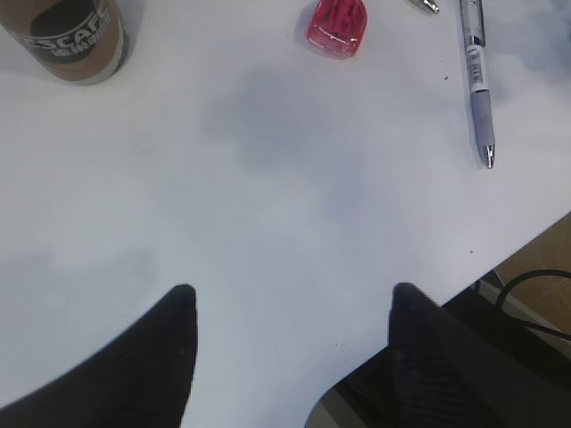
Identify whether the pink pencil sharpener is left or right of the gripper in the image.
I'm going with right.
If the gripper moves 9 cm in the direction it points, is it still short of the bottle, or not? Answer yes or no.
yes
If we only count the gripper's forward direction, how far is the pink pencil sharpener from the fingertips? I need it in cm. No need to be exact.
About 22 cm, forward only.
How far across, left or right, is the bottle from the jaws? I need it in cm. No need to be exact.
Close to 11 cm to the left.
